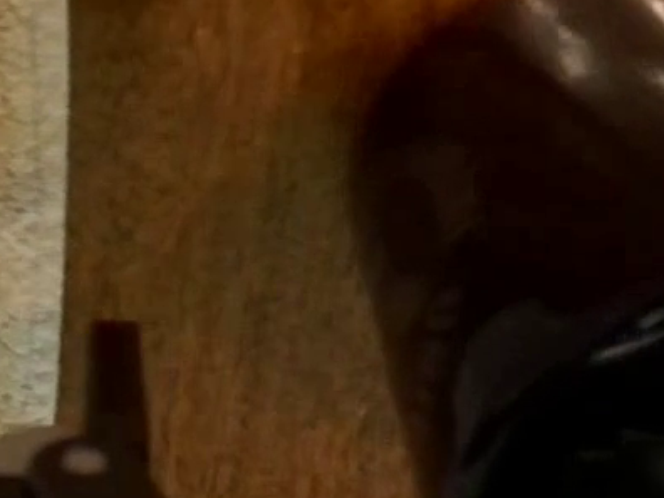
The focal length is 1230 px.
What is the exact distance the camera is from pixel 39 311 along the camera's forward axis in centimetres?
23.5

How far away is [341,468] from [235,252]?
0.058 meters

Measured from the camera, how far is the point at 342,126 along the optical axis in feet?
0.747

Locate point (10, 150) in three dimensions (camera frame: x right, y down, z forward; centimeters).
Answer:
(-5.7, -1.8, 21.6)

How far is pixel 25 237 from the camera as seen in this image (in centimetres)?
22.5

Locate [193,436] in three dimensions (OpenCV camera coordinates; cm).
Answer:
(-2.9, 4.0, 25.8)

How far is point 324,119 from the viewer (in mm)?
227

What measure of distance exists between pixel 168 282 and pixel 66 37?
0.054m

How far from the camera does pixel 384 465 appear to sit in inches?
10.51

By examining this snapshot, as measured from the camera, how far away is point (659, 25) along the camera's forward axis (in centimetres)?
19.0

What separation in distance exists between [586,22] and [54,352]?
11.6 centimetres

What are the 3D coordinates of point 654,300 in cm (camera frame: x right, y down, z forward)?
(3.1, 0.5, 13.3)

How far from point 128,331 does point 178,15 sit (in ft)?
0.249

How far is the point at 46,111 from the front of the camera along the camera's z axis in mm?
216

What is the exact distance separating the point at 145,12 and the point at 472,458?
0.107m

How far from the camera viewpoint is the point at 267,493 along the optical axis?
267 mm

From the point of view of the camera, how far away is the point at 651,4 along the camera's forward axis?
0.654ft
